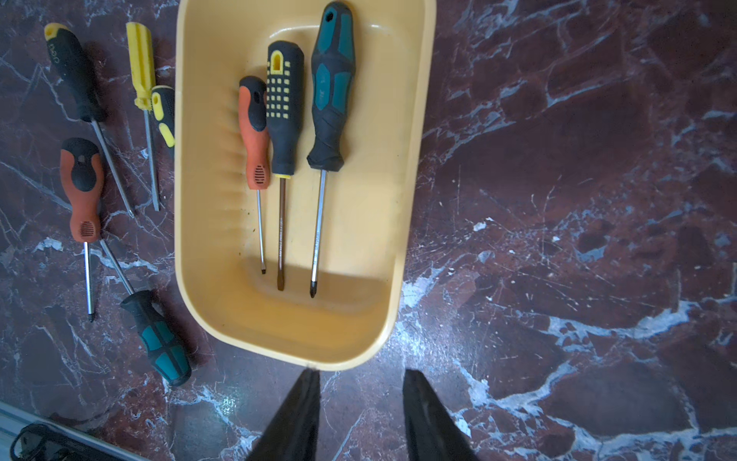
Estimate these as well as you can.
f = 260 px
Prompt: Range to the yellow storage box at pixel (359, 223)?
Response: 21.9cm

Prompt: What is the depth value of point (576, 299)?
Response: 19.1cm

Prompt: Depth of point (602, 57) from the viewer?
Response: 17.2cm

Prompt: What's the front-to-back distance from point (386, 446) to point (67, 372), relative to the camera?
Response: 9.8cm

Prompt: What's the range from the camera to point (474, 354)?
Response: 21.2cm

Prompt: what is distance of point (653, 254) to the camera
Response: 17.7cm

Prompt: Where along the depth axis is point (428, 304), counting from the camera?
Response: 21.7cm

